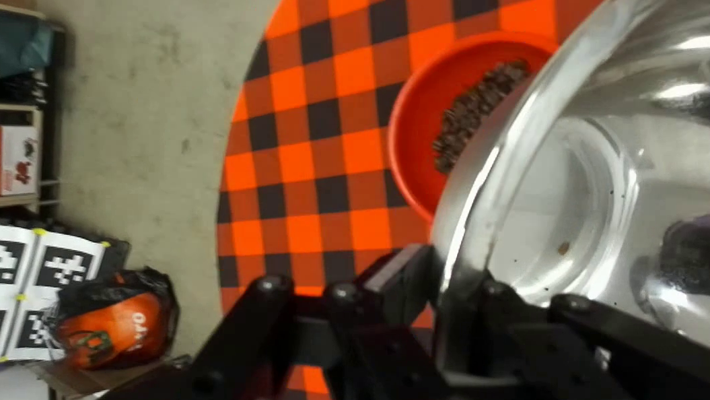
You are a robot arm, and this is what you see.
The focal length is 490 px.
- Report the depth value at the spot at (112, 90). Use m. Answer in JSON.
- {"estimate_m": 1.719}
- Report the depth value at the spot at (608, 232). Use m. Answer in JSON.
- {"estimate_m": 0.206}
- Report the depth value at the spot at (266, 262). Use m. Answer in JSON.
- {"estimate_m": 0.591}
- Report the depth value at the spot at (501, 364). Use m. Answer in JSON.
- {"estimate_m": 0.110}
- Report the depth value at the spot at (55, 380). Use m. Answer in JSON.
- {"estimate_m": 1.357}
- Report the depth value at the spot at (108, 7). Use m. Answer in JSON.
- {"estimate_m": 1.688}
